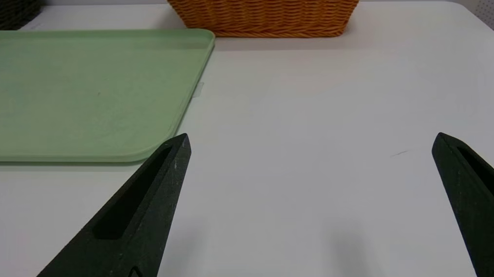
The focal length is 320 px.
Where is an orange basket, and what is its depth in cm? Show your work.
Pixel: (242, 8)
Opposite edges: (174, 8), (353, 8)
Apparent size = 353 − 174 = 179 px
Actual size ≈ 23.8 cm
Distance from the camera = focal length × actual size ÷ apparent size = 320 × 23.8 ÷ 179 = 42.5 cm
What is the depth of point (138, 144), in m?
0.27
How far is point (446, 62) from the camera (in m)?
0.39
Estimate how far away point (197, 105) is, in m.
0.32
